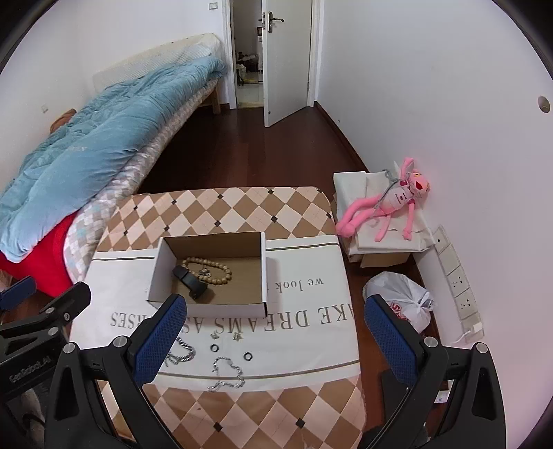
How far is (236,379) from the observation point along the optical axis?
261 millimetres

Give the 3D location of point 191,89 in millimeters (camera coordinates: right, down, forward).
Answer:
(-511, -892, 1014)

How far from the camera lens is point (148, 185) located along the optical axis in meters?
1.244

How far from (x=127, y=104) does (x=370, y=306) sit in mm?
1582

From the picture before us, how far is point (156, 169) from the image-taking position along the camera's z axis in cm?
135.7

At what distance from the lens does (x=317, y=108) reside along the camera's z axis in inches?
80.07

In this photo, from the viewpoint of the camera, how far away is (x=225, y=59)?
1535 mm

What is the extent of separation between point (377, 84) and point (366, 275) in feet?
3.305

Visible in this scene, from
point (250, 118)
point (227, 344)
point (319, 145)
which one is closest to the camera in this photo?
point (227, 344)

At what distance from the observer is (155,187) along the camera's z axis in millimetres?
1231

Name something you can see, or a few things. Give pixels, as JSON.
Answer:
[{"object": "thin chain", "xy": [225, 373]}]

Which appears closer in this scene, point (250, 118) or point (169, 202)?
point (169, 202)

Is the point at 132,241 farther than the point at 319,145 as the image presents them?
No

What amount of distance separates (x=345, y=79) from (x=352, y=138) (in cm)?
47.8

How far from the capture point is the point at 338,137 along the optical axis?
1.571m

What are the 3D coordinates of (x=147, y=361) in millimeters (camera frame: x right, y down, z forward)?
(-49, 48, 61)

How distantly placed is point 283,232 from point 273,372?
0.264 meters

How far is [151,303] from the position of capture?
0.267 metres
